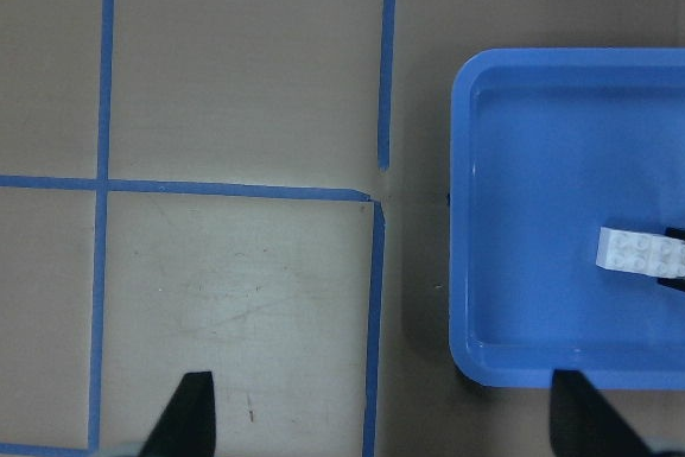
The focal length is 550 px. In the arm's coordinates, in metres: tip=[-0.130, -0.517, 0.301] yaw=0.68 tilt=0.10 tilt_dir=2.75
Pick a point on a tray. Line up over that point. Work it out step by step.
Tray: pixel (518, 188)
Going straight down, the gripper lands at: (374, 238)
Offset right in the image ≈ 0.121 m
Offset up in the image ≈ 0.041 m
Image right, in the arm's axes = (cos(yaw), sin(yaw)) = (cos(0.68), sin(0.68)) = (0.778, 0.629)
Image up, in the arm's axes = (-sin(yaw), cos(yaw)) = (-0.629, 0.778)
Move = offset right × image right + offset up × image up = 0.121 × (0.778, 0.629) + 0.041 × (-0.629, 0.778) = (0.068, 0.108) m
Goal = tip + move = (-0.130, -0.517) + (0.068, 0.108) = (-0.062, -0.409) m
Distance to move = √(0.068² + 0.108²) = 0.128 m
Already lined up (within 0.02 m)? 0.128 ≥ 0.02, so no
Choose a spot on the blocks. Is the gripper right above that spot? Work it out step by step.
Blocks: pixel (642, 253)
Going straight down, the gripper lands at: (374, 238)
Offset right in the image ≈ 0.213 m
Offset up in the image ≈ -0.010 m
Image right, in the arm's axes = (cos(yaw), sin(yaw)) = (cos(0.68), sin(0.68)) = (0.778, 0.629)
Image up, in the arm's axes = (-sin(yaw), cos(yaw)) = (-0.629, 0.778)
Move = offset right × image right + offset up × image up = 0.213 × (0.778, 0.629) + (-0.010) × (-0.629, 0.778) = (0.172, 0.126) m
Goal = tip + move = (-0.130, -0.517) + (0.172, 0.126) = (0.042, -0.391) m
Distance to move = √(0.172² + 0.126²) = 0.213 m
Lined up (within 0.02 m)? 0.213 ≥ 0.02, so no
